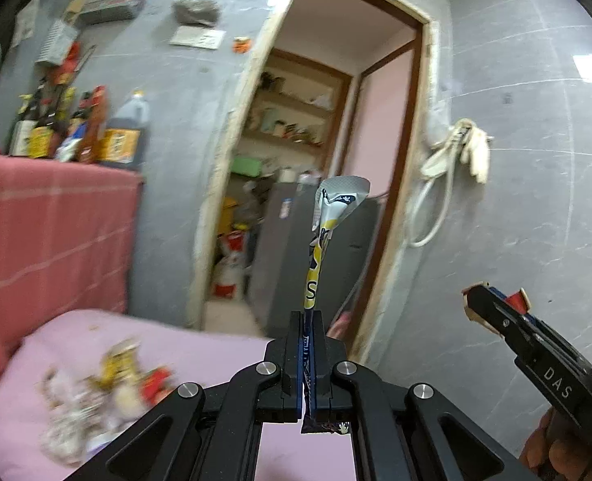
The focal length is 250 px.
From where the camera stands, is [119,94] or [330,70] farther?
[330,70]

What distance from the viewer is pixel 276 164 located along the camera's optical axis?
1975mm

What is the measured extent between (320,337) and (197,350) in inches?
12.45

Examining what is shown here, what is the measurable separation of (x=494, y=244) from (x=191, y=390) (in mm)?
880

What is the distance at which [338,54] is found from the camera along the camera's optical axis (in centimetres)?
183.9

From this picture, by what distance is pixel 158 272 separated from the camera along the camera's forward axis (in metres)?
0.707

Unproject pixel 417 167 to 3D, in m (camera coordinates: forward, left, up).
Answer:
(0.890, -0.483, 0.301)

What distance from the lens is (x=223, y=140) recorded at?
27.40 inches

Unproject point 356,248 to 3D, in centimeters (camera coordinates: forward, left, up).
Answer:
(132.5, -32.5, -4.4)

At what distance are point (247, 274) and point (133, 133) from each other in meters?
1.309

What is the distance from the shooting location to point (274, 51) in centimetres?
171.0

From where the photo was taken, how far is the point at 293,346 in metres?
0.091

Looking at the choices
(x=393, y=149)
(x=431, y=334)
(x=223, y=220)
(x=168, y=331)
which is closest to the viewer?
(x=168, y=331)

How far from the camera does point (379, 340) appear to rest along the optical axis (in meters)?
1.006

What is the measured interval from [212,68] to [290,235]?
0.810m

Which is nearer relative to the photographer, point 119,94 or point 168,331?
point 168,331

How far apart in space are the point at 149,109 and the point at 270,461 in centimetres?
86.5

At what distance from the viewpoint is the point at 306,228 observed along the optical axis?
47.44 inches

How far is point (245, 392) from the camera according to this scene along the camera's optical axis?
63 mm

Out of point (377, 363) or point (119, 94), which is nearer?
point (119, 94)

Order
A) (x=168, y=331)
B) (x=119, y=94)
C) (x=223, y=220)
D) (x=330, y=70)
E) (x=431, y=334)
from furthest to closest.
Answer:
(x=330, y=70) > (x=223, y=220) > (x=431, y=334) > (x=119, y=94) > (x=168, y=331)

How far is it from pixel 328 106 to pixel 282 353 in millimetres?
2294

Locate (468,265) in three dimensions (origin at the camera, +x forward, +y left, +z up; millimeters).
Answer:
(712, -598, -77)
